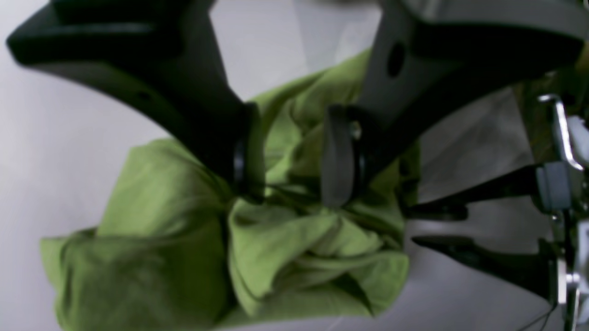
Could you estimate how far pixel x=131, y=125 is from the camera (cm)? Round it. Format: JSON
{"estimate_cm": 17}
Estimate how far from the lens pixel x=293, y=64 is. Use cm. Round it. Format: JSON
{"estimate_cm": 19}
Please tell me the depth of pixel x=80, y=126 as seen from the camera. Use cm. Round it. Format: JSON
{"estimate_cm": 17}
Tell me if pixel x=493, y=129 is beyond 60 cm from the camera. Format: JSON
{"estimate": false}
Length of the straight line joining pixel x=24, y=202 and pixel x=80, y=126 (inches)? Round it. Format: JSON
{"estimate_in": 3}
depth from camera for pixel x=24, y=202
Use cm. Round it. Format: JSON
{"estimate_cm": 17}
